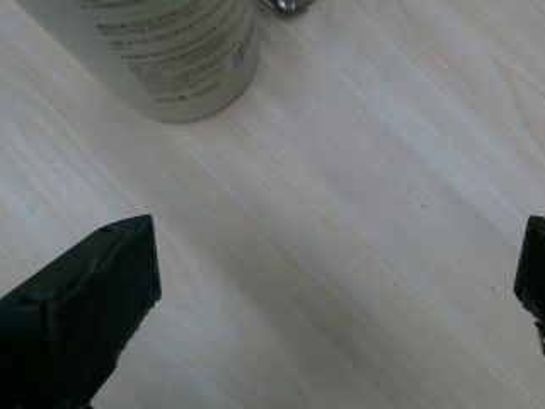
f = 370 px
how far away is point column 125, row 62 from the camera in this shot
Close to 127 mm.
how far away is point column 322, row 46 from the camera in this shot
Close to 190 mm.
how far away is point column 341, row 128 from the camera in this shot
Close to 184 mm.
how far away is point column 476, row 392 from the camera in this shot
Close to 166 mm.
